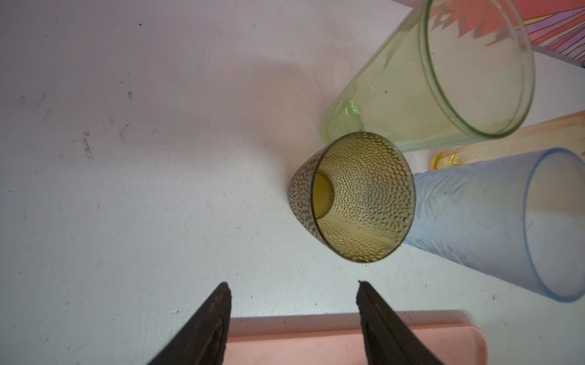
Query: Suppose you drive the end effector forward by 200 millimeters. Would you still come up short of the pink tray at pixel (455, 342)?
Result: No
Query: Should you shift left or right to be lined up with the pink tray at pixel (455, 342)?
Result: Right
Query: How much do I need to move up or down, in my own frame, to center the gripper on the pink tray at pixel (455, 342), in millimetres?
Result: Down: 211 millimeters
